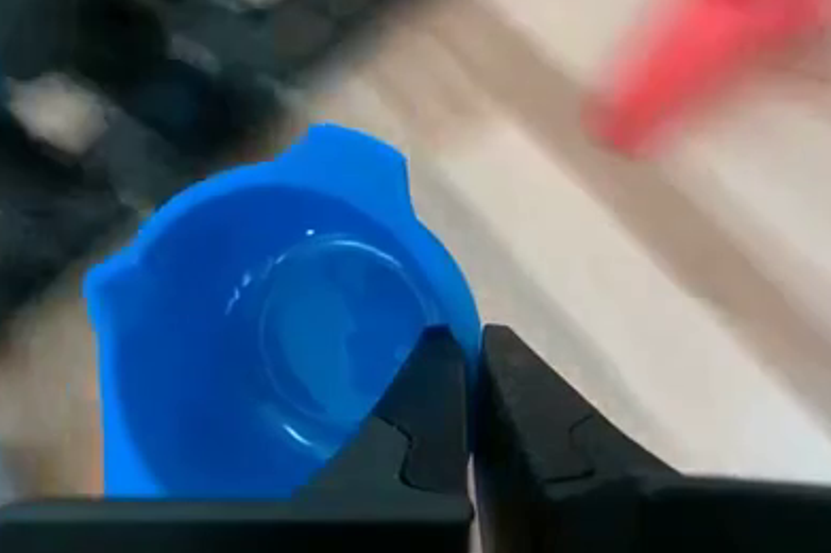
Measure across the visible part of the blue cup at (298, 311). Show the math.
True size ≈ 6.3 cm
Edge pixels: (102, 409), (437, 242)
Size in pixels = √((437 - 102)² + (409 - 242)²) = 374 px
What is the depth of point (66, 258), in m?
0.431
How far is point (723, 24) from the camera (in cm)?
29.0
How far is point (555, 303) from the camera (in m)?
0.300
